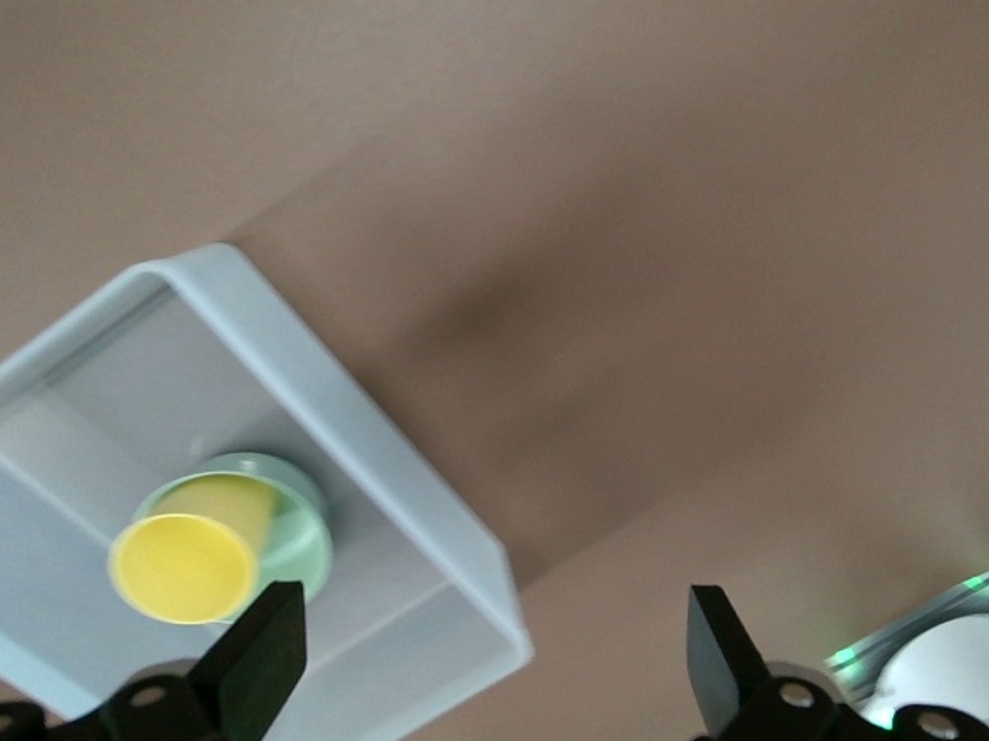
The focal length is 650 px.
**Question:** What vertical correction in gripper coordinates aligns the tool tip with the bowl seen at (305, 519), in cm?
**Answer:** down 7.4

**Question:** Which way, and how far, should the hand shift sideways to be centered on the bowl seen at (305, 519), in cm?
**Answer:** left 14.8

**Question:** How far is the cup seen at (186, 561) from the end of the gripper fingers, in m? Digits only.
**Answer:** 0.275

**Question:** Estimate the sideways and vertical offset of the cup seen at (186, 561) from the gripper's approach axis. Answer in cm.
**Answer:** left 18.7 / down 7.2

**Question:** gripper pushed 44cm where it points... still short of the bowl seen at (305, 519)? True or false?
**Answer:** false

